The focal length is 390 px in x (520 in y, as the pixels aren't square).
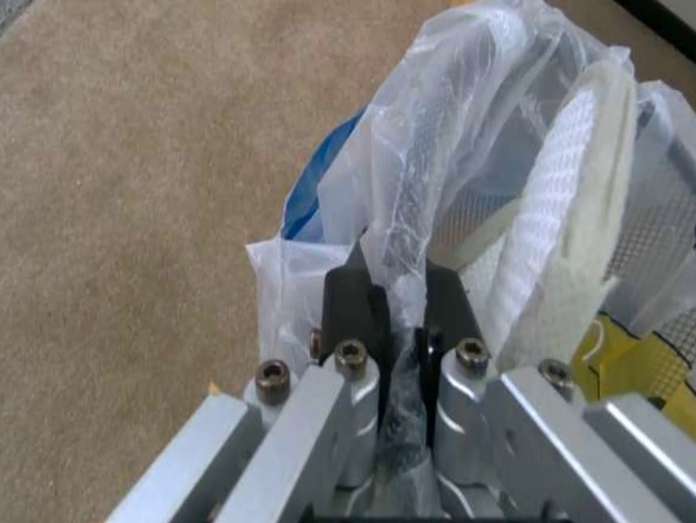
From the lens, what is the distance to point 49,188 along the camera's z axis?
17.32 inches

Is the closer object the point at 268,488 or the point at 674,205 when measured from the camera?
the point at 268,488

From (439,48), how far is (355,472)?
0.10 metres

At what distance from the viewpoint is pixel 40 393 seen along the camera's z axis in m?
0.37

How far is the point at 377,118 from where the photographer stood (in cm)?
12.5

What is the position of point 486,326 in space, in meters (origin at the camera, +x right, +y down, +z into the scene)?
(0.049, 0.017, 0.137)

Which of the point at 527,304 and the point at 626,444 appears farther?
the point at 527,304

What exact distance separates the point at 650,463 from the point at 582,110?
0.298 feet

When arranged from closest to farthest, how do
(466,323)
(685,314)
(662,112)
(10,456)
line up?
(466,323), (662,112), (685,314), (10,456)

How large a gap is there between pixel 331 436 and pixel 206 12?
2.100 ft

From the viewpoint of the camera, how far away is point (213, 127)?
53.0cm

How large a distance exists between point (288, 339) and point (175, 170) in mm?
414

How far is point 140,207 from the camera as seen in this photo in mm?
465

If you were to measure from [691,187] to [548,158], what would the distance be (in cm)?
10.4

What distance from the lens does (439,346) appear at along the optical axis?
0.328ft

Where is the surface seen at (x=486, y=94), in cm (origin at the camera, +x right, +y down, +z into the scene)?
(4.7, -4.3, 13.3)

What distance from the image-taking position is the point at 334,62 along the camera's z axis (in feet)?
2.11

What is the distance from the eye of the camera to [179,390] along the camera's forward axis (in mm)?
413

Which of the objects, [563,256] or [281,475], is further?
[563,256]

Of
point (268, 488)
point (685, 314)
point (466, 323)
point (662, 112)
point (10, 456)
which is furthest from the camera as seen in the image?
point (10, 456)

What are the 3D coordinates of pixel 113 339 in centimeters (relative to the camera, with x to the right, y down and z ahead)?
(-24.7, 6.1, 40.9)

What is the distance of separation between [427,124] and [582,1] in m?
1.16

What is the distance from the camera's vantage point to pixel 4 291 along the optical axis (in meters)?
0.39
